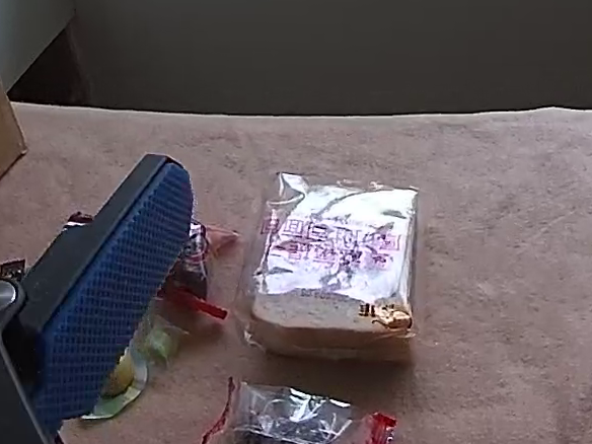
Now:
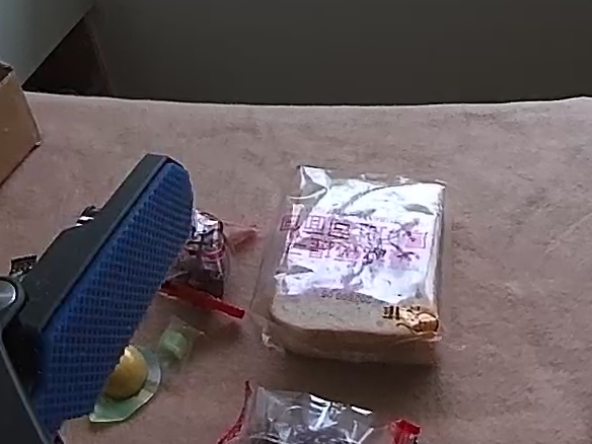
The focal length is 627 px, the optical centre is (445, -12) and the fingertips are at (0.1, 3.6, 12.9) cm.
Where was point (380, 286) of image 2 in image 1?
[356, 286]
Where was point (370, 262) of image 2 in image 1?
[347, 263]
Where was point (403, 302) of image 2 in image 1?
[379, 301]
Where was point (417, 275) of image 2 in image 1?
[391, 275]
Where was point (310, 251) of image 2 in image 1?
[290, 253]
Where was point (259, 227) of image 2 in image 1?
[239, 231]
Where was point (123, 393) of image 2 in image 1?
[114, 391]
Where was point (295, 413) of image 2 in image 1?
[277, 406]
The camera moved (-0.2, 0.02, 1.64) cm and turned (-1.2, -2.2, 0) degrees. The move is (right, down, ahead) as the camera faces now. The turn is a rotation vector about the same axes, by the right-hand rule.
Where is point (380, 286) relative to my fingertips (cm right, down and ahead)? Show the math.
In image 1: (356, 286)
Lens distortion: large, but it mostly cancels out here
With the camera's turn undone = (356, 286) rotated by (1.2, 2.2, 0) degrees = (381, 269)
Shift in y = 269 - 286 = -17 px
Pixels from centre = 269 - (-12) = 281 px
Depth = (focal length · move down - pixels from centre · move ahead) / shift = (627 · 0.02 - 281 · 1.64) / (-17) = (12.54 - 460.84) / (-17) = -448.3 / (-17) = 26.4 cm
Right of the camera ≈ -3.0 cm
Down from the camera ≈ 13.7 cm
From the fingertips = (right, down, depth) - fingertips = (-3.0, 13.7, 26.4) - (0.1, 3.6, 12.9) = (-3.1, 10.1, 13.5) cm
Is that point where the fingertips would close? no
